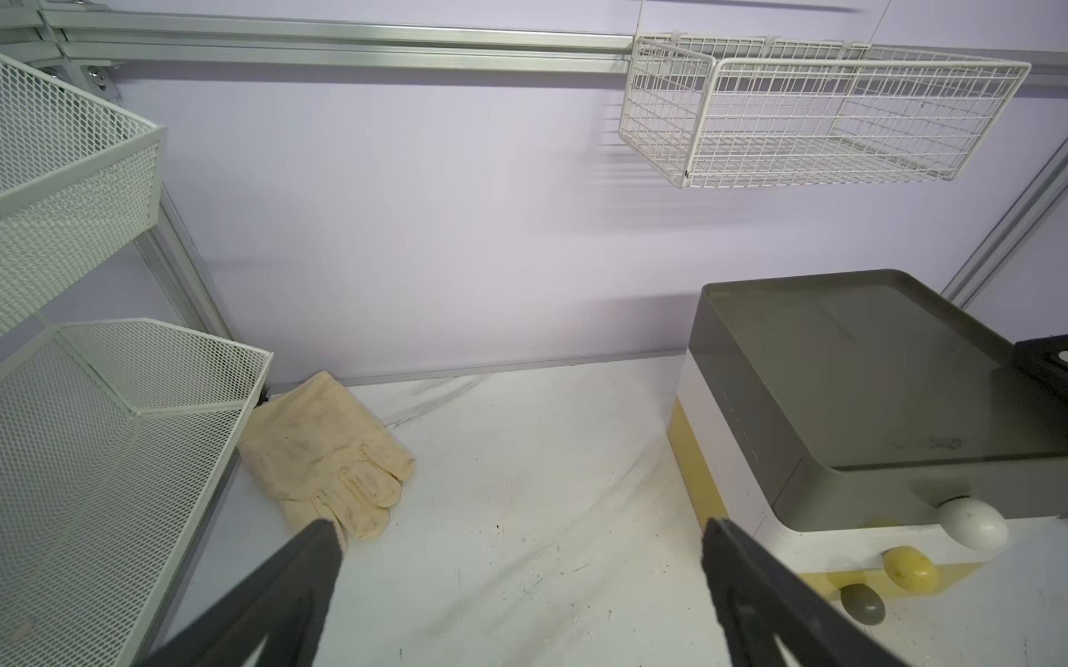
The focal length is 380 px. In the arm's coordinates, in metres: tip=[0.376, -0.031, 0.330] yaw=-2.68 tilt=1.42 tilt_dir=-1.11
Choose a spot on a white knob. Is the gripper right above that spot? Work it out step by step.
White knob: at (969, 519)
Where the gripper would land: below the picture
Offset right in the picture ≈ 0.290 m
Offset up in the picture ≈ 0.080 m
Picture right, in the arm's axes = (cos(yaw), sin(yaw)) = (cos(-2.68), sin(-2.68)) = (-0.895, -0.445)
Picture up, in the arm's axes = (-sin(yaw), cos(yaw)) = (0.445, -0.895)
Move = offset right × picture right + offset up × picture up = 0.290 × (-0.895, -0.445) + 0.080 × (0.445, -0.895) = (-0.224, -0.201) m
New position = tip + move = (0.376, -0.031) + (-0.224, -0.201) = (0.152, -0.232) m
Length of the move = √((-0.224)² + (-0.201)²) = 0.301 m
Lined up (within 0.02 m)? 0.301 ≥ 0.02, so no
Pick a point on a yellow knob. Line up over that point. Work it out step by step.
Yellow knob: at (910, 568)
Where the gripper would land: below the picture
Offset right in the picture ≈ 0.294 m
Offset up in the picture ≈ 0.081 m
Picture right, in the arm's axes = (cos(yaw), sin(yaw)) = (cos(-2.68), sin(-2.68)) = (-0.895, -0.445)
Picture up, in the arm's axes = (-sin(yaw), cos(yaw)) = (0.445, -0.895)
Move = offset right × picture right + offset up × picture up = 0.294 × (-0.895, -0.445) + 0.081 × (0.445, -0.895) = (-0.227, -0.203) m
New position = tip + move = (0.376, -0.031) + (-0.227, -0.203) = (0.149, -0.234) m
Length of the move = √((-0.227)² + (-0.203)²) = 0.305 m
Lined up before moving (within 0.02 m)? 0.305 ≥ 0.02, so no
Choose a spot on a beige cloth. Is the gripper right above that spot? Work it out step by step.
Beige cloth: at (328, 462)
Where the gripper would land: below the picture
Offset right in the picture ≈ -0.225 m
Offset up in the picture ≈ 0.227 m
Picture right, in the arm's axes = (cos(yaw), sin(yaw)) = (cos(-2.68), sin(-2.68)) = (-0.895, -0.445)
Picture up, in the arm's axes = (-sin(yaw), cos(yaw)) = (0.445, -0.895)
Move = offset right × picture right + offset up × picture up = -0.225 × (-0.895, -0.445) + 0.227 × (0.445, -0.895) = (0.302, -0.103) m
New position = tip + move = (0.376, -0.031) + (0.302, -0.103) = (0.678, -0.134) m
Length of the move = √(0.302² + (-0.103)²) = 0.319 m
Lined up (within 0.02 m)? 0.319 ≥ 0.02, so no
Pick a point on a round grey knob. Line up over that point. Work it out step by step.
Round grey knob: at (862, 603)
Where the gripper would land: below the picture
Offset right in the picture ≈ 0.292 m
Offset up in the picture ≈ 0.082 m
Picture right, in the arm's axes = (cos(yaw), sin(yaw)) = (cos(-2.68), sin(-2.68)) = (-0.895, -0.445)
Picture up, in the arm's axes = (-sin(yaw), cos(yaw)) = (0.445, -0.895)
Move = offset right × picture right + offset up × picture up = 0.292 × (-0.895, -0.445) + 0.082 × (0.445, -0.895) = (-0.225, -0.203) m
New position = tip + move = (0.376, -0.031) + (-0.225, -0.203) = (0.151, -0.234) m
Length of the move = √((-0.225)² + (-0.203)²) = 0.303 m
Lined up before moving (within 0.02 m)? 0.303 ≥ 0.02, so no
